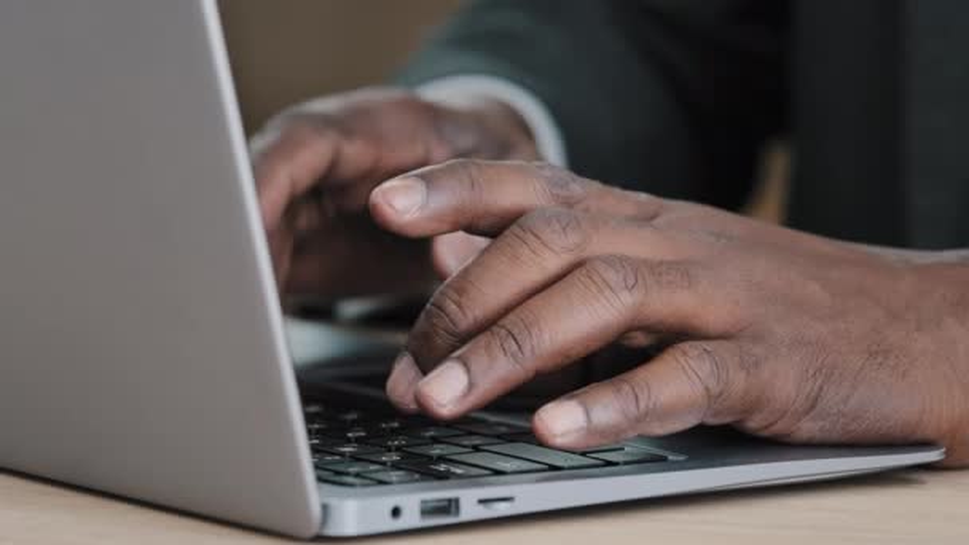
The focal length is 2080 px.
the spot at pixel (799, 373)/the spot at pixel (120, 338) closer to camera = spot at pixel (120, 338)
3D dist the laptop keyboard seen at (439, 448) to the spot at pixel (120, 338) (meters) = 0.105
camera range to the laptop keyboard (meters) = 0.580
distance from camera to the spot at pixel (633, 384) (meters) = 0.571
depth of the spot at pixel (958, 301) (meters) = 0.644
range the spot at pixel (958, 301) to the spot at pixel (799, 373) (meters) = 0.074
